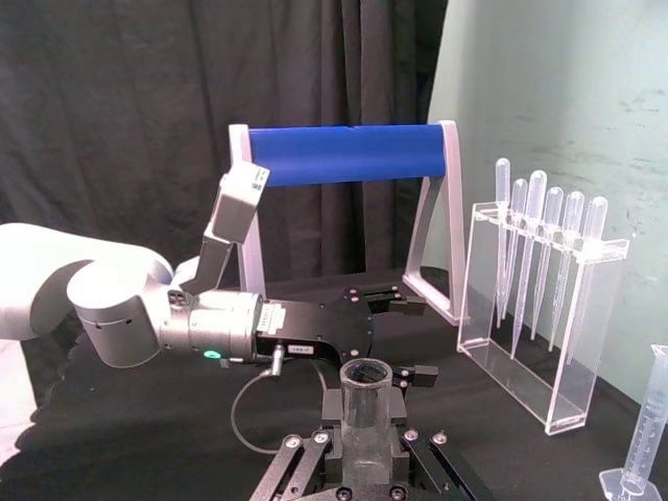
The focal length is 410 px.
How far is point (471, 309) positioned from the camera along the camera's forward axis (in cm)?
52.1

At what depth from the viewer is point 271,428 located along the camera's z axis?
1.340 ft

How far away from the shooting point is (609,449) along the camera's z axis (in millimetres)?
377

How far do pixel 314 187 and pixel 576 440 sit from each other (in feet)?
2.632

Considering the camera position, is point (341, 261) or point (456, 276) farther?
point (341, 261)

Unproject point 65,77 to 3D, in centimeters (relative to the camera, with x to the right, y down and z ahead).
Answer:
(-67.3, -44.3, 100.5)

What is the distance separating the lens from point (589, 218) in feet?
1.147

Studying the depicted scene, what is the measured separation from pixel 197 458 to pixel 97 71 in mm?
1018

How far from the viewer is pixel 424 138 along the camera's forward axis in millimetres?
551

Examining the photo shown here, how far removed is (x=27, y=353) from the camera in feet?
3.825

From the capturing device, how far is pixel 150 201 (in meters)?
1.133

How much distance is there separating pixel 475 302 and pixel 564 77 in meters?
0.587

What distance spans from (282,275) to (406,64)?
637 millimetres

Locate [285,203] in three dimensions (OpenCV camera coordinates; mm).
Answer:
(-139, -144, 1092)

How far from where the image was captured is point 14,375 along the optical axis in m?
1.157

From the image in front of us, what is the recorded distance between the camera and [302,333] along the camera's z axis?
0.343m

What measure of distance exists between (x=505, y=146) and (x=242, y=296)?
2.896ft

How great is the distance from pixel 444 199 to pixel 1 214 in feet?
3.752

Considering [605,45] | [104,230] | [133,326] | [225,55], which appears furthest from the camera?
[104,230]

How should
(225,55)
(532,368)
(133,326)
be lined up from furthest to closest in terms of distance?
(225,55)
(532,368)
(133,326)

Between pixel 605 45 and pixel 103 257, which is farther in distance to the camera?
pixel 605 45

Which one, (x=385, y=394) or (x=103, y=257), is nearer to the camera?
(x=385, y=394)

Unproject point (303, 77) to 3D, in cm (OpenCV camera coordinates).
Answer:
(-8.5, -44.2, 100.9)
